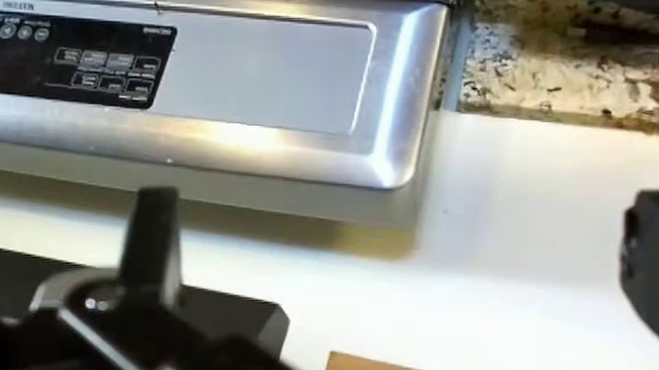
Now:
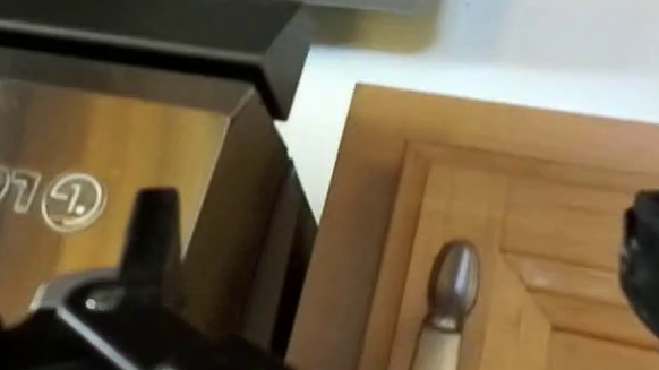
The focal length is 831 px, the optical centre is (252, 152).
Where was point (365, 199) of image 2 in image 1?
out of view
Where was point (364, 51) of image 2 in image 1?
[345, 256]
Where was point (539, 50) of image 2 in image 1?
[516, 260]
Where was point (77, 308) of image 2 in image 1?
on the gripper
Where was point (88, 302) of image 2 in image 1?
on the gripper
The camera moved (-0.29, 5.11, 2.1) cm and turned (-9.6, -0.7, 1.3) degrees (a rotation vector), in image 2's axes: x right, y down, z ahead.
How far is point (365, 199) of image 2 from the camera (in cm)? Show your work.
In image 1: out of view, so can't triangulate
Depth by eye: about 30.4 cm
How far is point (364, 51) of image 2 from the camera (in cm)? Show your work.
In image 1: (345, 256)
Lens distortion: small
Without the rotation = (345, 256) rotated by (9.6, 0.7, -1.3) degrees = (355, 114)
Shift in y = 114 - 51 = 63 px
Pixels from centre = 114 - 152 = -38 px
Depth = (focal length * move down - pixels from centre * move ahead) / shift = (831 * 5.11 - (-38) * 2.1) / 63 = (4246.41 - (-79.8)) / 63 = 4326.21 / 63 = 68.7 cm
